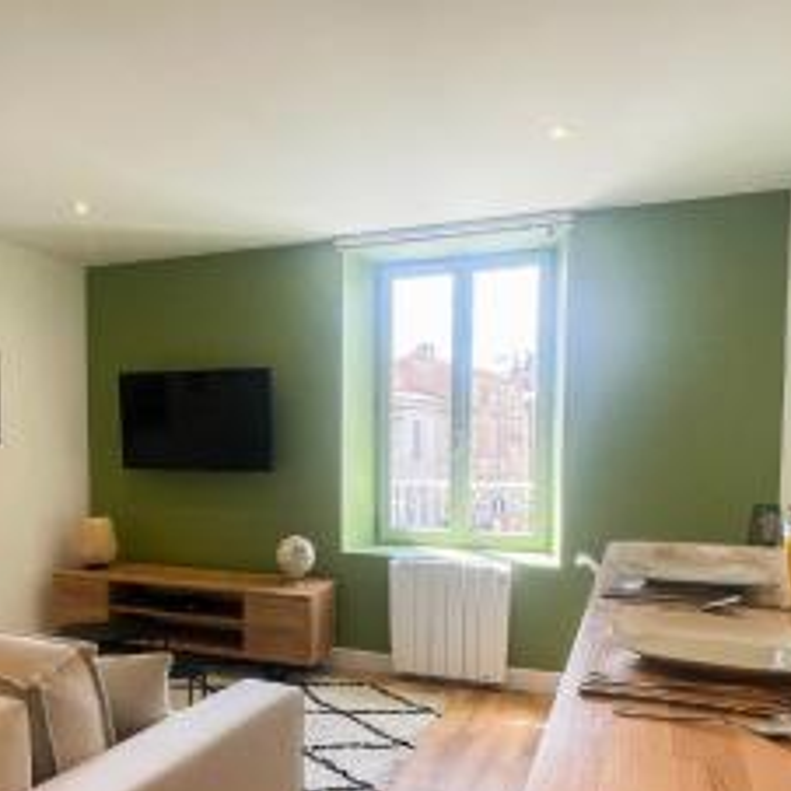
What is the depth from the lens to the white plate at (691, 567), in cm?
147.9
